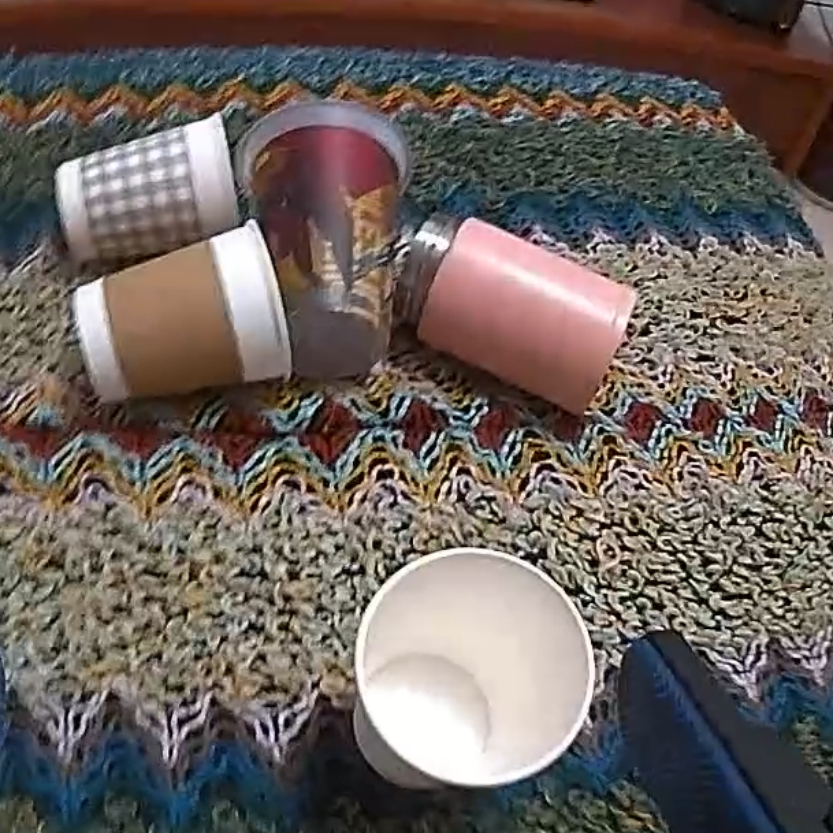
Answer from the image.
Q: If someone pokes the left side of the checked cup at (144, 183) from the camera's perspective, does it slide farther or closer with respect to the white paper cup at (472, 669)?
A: Closer
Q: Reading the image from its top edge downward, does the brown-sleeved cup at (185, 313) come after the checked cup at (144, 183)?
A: Yes
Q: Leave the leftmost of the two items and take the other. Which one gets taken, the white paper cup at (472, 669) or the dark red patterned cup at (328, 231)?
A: The white paper cup
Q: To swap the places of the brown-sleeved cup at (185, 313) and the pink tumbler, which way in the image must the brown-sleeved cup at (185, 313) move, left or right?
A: Right
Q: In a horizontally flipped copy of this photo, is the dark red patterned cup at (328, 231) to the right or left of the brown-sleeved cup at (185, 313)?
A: Left
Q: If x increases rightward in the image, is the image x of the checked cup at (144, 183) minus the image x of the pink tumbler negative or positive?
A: Negative
